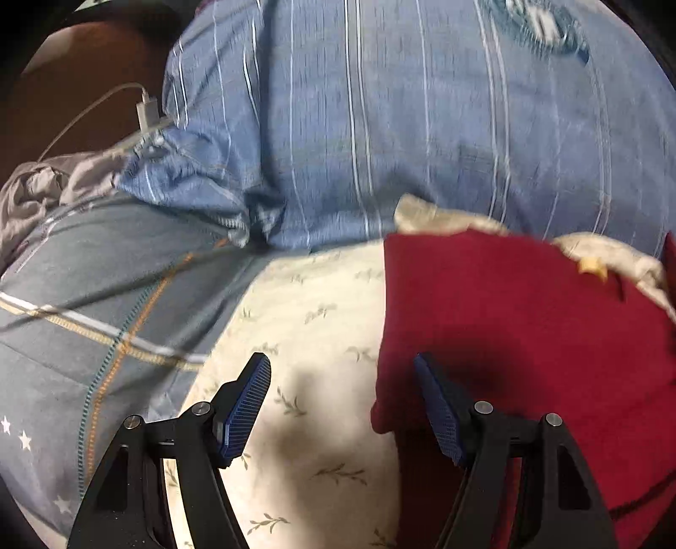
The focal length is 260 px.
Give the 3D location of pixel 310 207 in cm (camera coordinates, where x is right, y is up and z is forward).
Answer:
(-3.6, 9.3, 28.9)

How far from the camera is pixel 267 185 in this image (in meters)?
0.269

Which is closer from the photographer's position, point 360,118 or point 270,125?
point 360,118

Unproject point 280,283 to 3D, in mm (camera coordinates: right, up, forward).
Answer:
(-57, 5, 241)

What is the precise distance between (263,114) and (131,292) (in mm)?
240

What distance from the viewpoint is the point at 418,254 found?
0.183 metres

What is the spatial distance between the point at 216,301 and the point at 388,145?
0.231m

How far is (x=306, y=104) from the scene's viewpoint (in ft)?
0.789

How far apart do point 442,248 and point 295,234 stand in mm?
184

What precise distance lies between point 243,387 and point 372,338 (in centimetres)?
10.4

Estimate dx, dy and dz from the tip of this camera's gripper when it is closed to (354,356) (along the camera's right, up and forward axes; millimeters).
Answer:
(9, -10, 36)

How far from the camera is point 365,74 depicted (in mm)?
206

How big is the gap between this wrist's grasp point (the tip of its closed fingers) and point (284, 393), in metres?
0.052

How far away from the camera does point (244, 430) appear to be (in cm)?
8.0

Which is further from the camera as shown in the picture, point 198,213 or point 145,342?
point 198,213

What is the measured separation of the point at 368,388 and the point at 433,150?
0.728 feet

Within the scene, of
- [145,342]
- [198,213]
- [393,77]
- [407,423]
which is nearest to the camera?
[407,423]

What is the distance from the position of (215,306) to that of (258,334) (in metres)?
0.073

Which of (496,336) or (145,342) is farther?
(145,342)

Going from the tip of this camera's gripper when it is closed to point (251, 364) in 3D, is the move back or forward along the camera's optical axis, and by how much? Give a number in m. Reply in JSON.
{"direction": "back", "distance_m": 0.027}

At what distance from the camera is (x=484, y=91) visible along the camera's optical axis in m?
0.180

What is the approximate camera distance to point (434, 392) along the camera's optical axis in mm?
90

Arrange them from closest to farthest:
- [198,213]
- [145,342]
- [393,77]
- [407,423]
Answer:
[407,423]
[145,342]
[393,77]
[198,213]

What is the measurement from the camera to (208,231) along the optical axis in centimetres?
25.8

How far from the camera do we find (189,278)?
0.223 metres

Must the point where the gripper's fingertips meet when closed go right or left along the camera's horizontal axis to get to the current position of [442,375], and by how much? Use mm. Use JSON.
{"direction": "right", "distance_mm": 39}

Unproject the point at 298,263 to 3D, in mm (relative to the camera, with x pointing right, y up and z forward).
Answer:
(-45, 26, 272)
